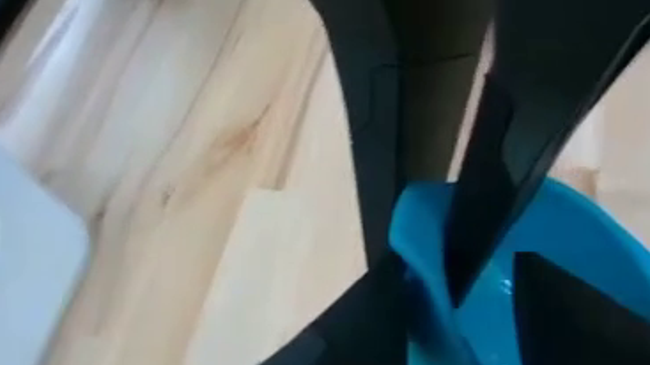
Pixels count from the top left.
Input: In this picture, how far from the camera is the spot at (500, 69) in centimeters?
Output: Depth: 8.8 centimetres.
Input: The spot at (636, 116) and the spot at (395, 142): distance in centimeters?
Output: About 17.4 centimetres.
Input: The spot at (333, 123) or the spot at (185, 50): which one is farther away from the camera?
Output: The spot at (185, 50), it's more distant.
Input: Which is the more faraway one, the spot at (270, 268) or the spot at (636, 116)?
Output: The spot at (270, 268) is more distant.
Input: Estimate the distance from the camera to the spot at (395, 142). [centimeters]
Output: Its depth is about 10.4 centimetres.
Input: Find the distance between the spot at (4, 202) and the camera. [centimeters]
Output: About 25.8 centimetres from the camera.
Input: In the actual world, the spot at (270, 268) is how far from the spot at (4, 202) in centimeters?
Output: Close to 11.2 centimetres.
